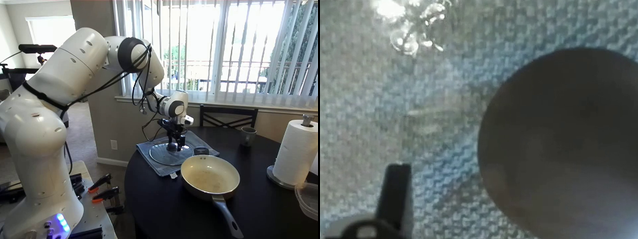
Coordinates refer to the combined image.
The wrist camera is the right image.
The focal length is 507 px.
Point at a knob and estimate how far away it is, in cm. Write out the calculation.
Position in the image: (583, 151)
Endpoints: (536, 236), (636, 62)
Apparent size = sqrt((636 - 536)^2 + (236 - 62)^2) = 201 px
Real size: about 5.9 cm
Depth = focal length * real size / apparent size = 507 * 5.9 / 201 = 14.9 cm
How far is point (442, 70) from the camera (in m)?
0.18
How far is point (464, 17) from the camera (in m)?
0.18
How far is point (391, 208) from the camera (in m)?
0.13
